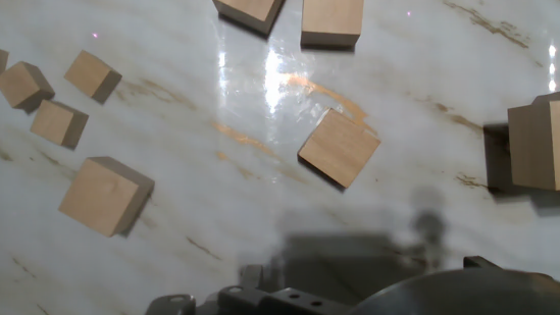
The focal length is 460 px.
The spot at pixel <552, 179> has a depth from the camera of 31.4 cm.
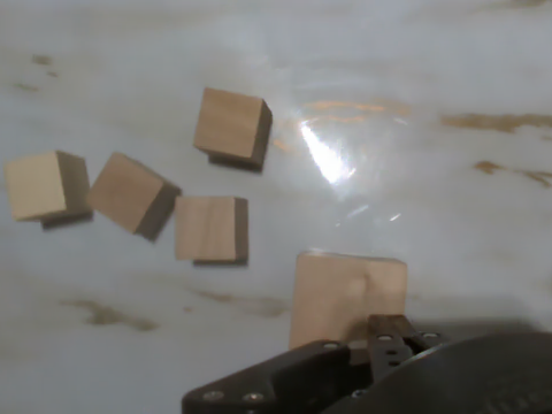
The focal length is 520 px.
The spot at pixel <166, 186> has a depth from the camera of 26.4 cm.
